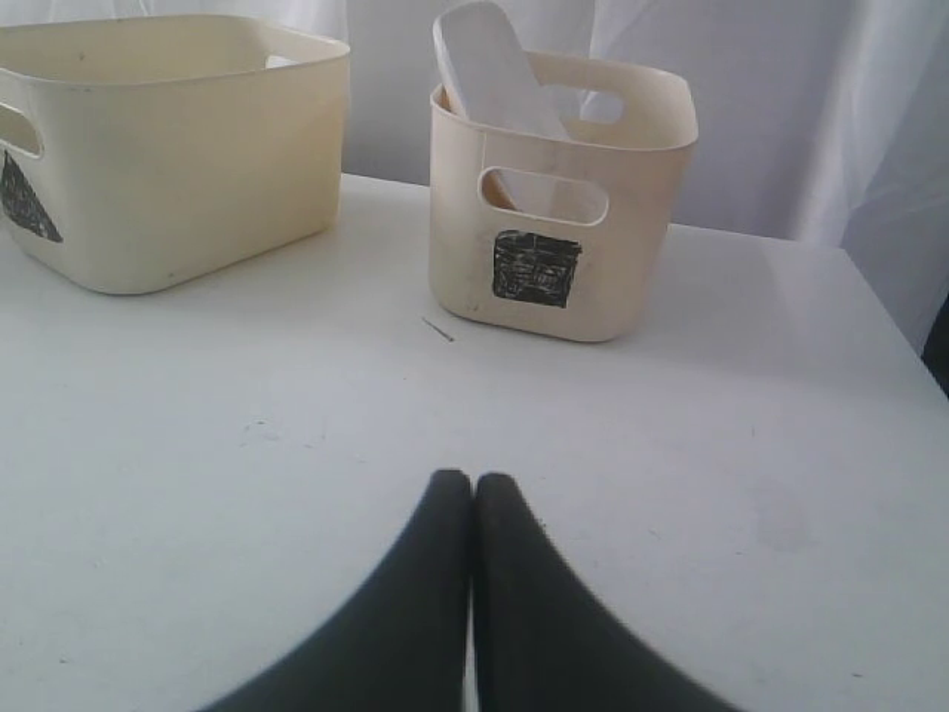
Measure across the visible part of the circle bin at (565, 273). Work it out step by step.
Real span ≈ 16.0 cm
Edges: (431, 178), (668, 212)
Apparent span = √((668 - 431)² + (212 - 178)²) = 239 px
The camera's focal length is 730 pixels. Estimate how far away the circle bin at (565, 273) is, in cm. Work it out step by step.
Distance = focal length · real span / apparent span = 730 · 16.0 / 239 = 48.9 cm
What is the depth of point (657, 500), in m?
0.404
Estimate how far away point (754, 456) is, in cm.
44.6
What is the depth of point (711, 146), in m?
0.774
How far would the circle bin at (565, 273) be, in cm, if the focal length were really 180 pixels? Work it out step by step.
Distance = focal length · real span / apparent span = 180 · 16.0 / 239 = 12.1 cm
